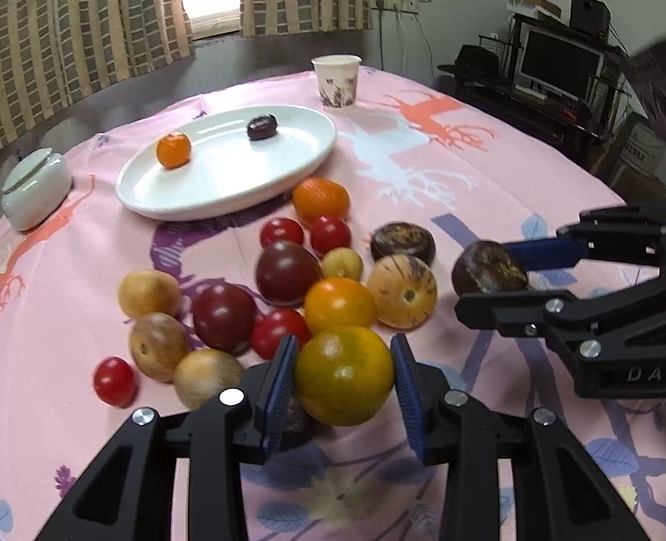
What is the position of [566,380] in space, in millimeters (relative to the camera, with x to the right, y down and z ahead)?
(145, 71, 139)

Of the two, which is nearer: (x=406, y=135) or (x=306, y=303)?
(x=306, y=303)

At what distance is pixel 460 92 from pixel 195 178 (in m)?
1.247

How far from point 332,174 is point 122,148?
0.367 m

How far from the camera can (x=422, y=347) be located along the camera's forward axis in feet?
0.554

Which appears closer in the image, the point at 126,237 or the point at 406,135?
the point at 126,237

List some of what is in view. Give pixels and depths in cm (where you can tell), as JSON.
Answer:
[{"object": "dark fruit", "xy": [262, 126], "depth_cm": 34.3}, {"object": "paper cup", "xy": [336, 76], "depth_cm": 36.6}, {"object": "white oval plate", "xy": [223, 182], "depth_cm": 28.9}, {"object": "yellow-orange fruit", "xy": [342, 373], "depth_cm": 9.9}, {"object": "white lidded jar", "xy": [35, 186]}]

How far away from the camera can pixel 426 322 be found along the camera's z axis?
0.180m

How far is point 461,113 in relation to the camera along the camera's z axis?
38.3 centimetres

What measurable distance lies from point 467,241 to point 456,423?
0.604ft

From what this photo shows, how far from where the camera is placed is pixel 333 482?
12.0cm

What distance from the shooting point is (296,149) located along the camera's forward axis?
32.6cm

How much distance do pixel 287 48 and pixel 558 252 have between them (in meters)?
1.112

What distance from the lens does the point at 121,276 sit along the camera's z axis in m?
0.212

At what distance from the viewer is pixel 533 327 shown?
0.308 ft

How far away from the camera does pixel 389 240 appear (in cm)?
19.7

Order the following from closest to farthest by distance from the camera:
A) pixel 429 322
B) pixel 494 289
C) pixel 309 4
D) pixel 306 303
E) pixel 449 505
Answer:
pixel 449 505 < pixel 494 289 < pixel 306 303 < pixel 429 322 < pixel 309 4

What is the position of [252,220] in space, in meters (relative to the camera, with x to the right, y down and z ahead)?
(-0.069, -0.042, 0.250)
